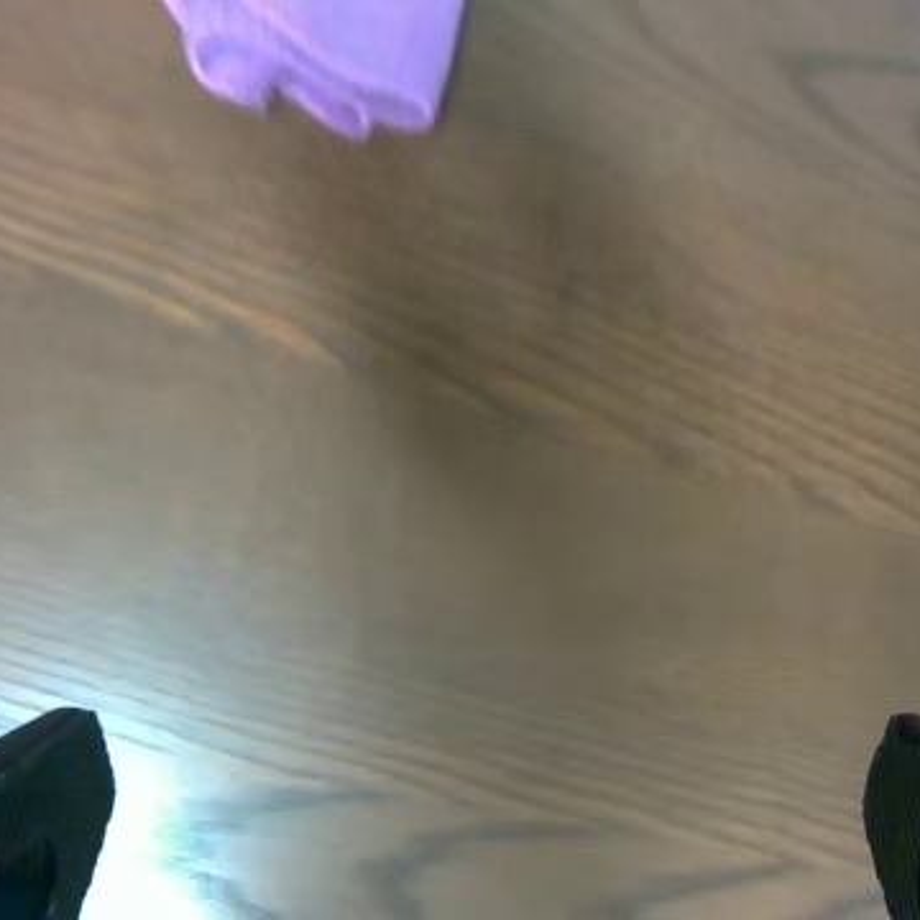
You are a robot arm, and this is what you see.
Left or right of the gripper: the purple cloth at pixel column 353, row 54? left
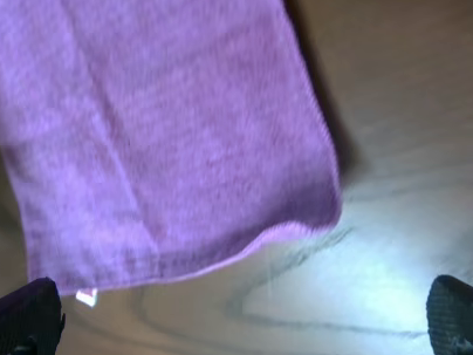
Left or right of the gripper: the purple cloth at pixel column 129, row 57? left
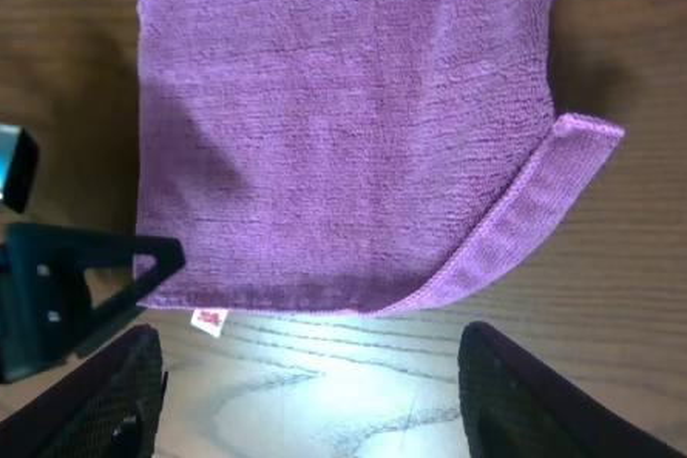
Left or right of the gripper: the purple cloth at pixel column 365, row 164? right
